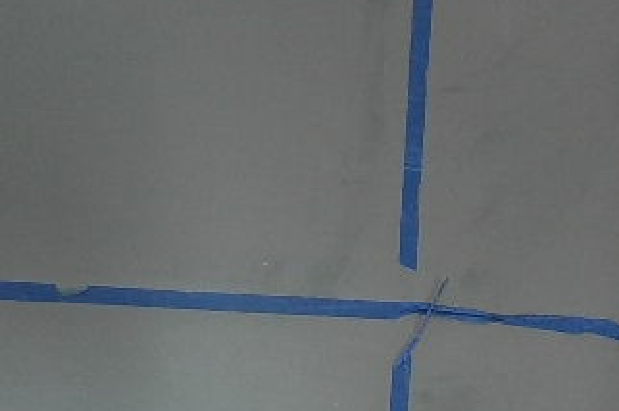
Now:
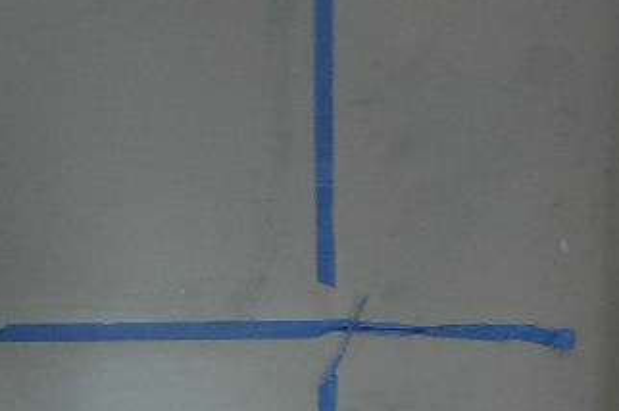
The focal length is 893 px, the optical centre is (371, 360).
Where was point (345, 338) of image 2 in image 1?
[422, 321]
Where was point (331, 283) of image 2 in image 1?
[412, 265]
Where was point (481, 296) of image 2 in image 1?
[559, 288]
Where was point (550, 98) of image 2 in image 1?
out of view
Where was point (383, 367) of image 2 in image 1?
[458, 352]
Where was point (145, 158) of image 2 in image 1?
[238, 130]
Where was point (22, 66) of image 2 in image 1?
[123, 31]
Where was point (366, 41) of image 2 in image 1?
[464, 29]
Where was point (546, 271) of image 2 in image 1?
out of view
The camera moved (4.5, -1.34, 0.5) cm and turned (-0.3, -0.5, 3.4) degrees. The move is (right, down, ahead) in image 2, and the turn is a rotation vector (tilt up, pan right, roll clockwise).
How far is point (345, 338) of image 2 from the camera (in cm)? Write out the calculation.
Same point in image 1: (422, 321)
Lens distortion: small
Corrected for the turn = (422, 321) rotated by (0.3, 0.5, -3.4) degrees = (427, 313)
Disparity in x = 427 − 345 = 82 px
Pixels from centre = 427 − 371 = 56 px
Depth = (focal length × move right − pixels from centre × move ahead) ÷ disparity = (893 × 4.5 − 56 × 0.5) ÷ 82 = (4018.5 − 28) ÷ 82 = 3990.5 ÷ 82 = 48.7 cm
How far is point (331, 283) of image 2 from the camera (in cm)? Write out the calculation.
Same point in image 1: (412, 265)
Lens distortion: small
Corrected for the turn = (412, 265) rotated by (0.3, 0.5, -3.4) degrees = (414, 258)
Disparity in x = 414 − 331 = 83 px
Pixels from centre = 414 − 371 = 43 px
Depth = (focal length × move right − pixels from centre × move ahead) ÷ disparity = (893 × 4.5 − 43 × 0.5) ÷ 83 = (4018.5 − 21.5) ÷ 83 = 3997 ÷ 83 = 48.2 cm
